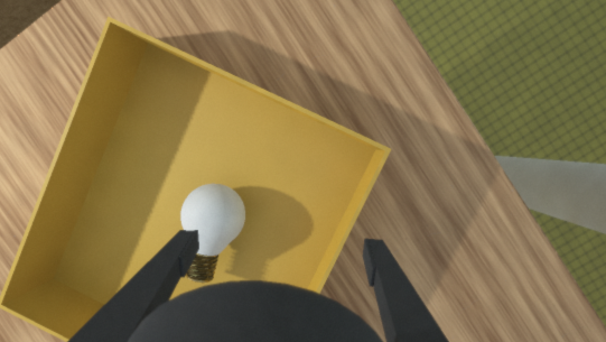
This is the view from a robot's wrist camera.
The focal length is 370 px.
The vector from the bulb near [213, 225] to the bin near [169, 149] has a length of 101 millimeters.
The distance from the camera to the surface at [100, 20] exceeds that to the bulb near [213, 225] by 53 millimeters.
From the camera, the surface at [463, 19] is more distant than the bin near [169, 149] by 770 millimeters.
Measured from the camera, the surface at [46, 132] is 369 millimeters away.
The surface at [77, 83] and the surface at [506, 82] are 1149 millimeters apart.
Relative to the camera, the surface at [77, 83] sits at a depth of 363 millimeters.
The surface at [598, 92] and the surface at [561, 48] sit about 170 millimeters from each other.
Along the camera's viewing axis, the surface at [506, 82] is 1132 millimeters out.
